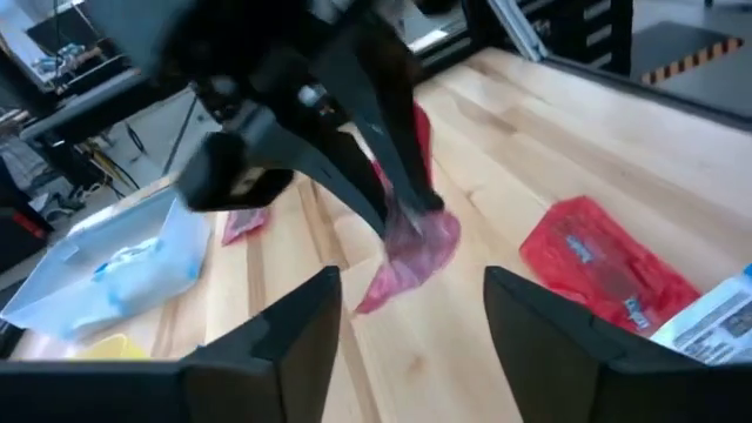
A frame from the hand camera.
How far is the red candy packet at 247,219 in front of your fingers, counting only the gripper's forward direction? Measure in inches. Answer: It's 12.8 inches.
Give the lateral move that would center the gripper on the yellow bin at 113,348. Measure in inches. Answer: Something like 7.9 inches left.
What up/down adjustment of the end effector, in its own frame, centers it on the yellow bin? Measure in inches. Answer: Offset is 5.0 inches down.
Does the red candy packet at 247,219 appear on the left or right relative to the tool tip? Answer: My answer: left.
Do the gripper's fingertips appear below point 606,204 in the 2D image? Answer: Yes.
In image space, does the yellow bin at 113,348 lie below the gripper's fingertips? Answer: Yes.
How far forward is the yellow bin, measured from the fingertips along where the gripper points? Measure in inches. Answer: About 4.9 inches, forward only.
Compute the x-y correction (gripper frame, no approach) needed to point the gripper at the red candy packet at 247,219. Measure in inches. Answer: Go 6.6 inches left and 4.1 inches down.
